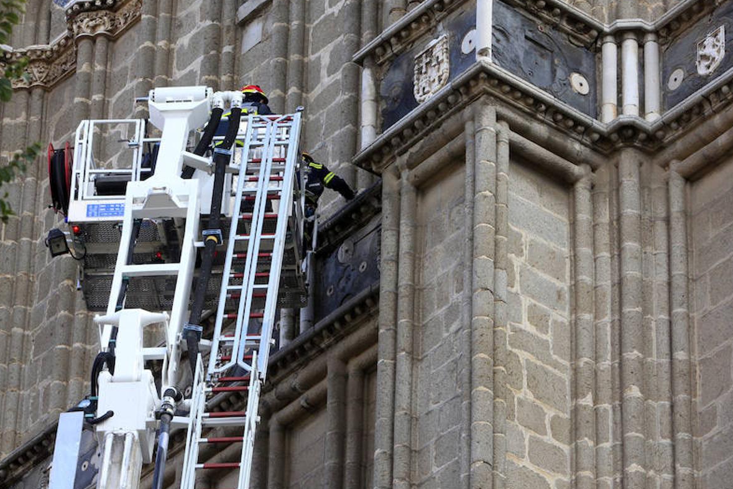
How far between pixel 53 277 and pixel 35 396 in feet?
4.58

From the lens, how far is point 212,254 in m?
24.7

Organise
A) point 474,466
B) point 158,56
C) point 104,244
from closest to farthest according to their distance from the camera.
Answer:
point 474,466, point 104,244, point 158,56

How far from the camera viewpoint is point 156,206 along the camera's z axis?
25005 millimetres

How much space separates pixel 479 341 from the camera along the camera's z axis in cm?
2290

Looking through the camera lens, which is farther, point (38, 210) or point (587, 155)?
point (38, 210)

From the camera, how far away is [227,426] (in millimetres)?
26524

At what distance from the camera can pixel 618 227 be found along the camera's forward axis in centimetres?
2439

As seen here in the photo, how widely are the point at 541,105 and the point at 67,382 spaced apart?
28.8 ft

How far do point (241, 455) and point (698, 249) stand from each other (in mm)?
4210

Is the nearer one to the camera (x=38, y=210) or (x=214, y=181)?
(x=214, y=181)

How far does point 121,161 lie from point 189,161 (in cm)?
681

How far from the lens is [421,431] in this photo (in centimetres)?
2330

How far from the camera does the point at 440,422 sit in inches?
908

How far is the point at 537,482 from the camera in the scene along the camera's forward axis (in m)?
22.7

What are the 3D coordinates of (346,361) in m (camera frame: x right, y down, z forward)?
(-0.17, 1.01, 26.12)

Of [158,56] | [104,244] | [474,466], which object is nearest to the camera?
[474,466]

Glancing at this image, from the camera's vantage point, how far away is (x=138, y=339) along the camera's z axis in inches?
900

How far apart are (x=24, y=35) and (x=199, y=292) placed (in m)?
11.9

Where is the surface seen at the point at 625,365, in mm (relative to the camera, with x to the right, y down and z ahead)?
(2002, 934, 23405)

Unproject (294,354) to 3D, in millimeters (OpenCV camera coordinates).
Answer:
(-636, 967, 26684)

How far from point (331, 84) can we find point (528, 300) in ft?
19.6

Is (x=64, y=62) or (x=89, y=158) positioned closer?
(x=89, y=158)
